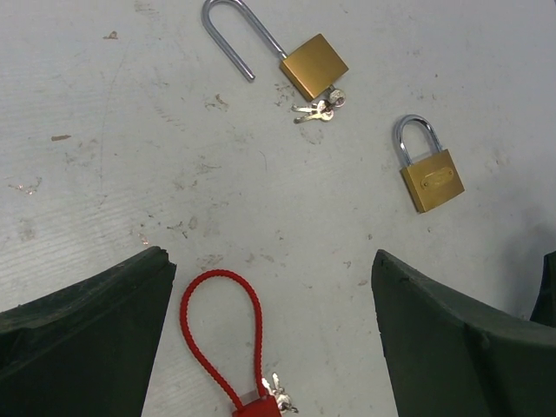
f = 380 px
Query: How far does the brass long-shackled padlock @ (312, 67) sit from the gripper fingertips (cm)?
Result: Distance from the claw tips to the brass long-shackled padlock @ (312, 67) is estimated at 25.4 cm.
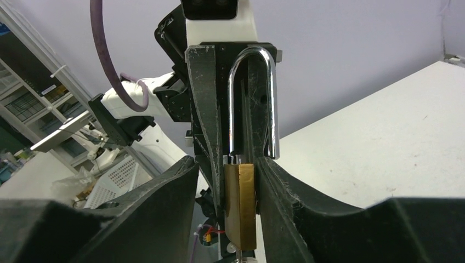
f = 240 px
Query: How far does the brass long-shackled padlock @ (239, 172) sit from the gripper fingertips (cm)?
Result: Distance from the claw tips to the brass long-shackled padlock @ (239, 172) is estimated at 2.2 cm.
